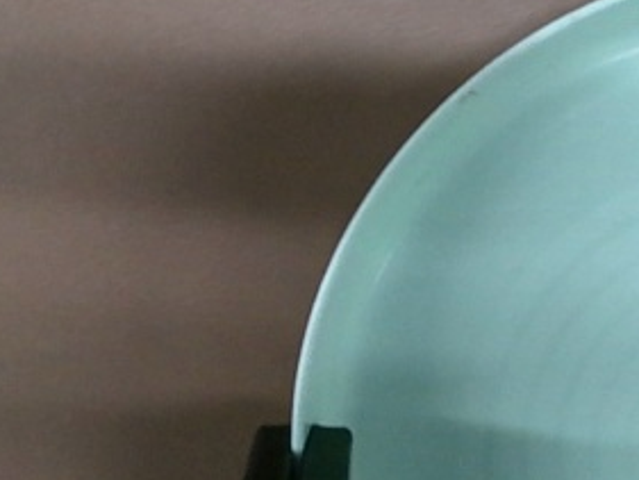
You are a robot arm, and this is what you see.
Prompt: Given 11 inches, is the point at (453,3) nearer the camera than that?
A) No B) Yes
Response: B

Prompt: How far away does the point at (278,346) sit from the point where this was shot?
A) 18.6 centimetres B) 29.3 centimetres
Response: A

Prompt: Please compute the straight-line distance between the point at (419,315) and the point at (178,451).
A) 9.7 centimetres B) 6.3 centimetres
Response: B

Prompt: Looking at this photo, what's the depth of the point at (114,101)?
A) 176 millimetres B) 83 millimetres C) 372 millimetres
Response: A

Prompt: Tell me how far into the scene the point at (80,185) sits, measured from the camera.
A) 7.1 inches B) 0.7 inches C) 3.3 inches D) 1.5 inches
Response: A

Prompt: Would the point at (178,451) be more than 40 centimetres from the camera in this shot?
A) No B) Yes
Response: A

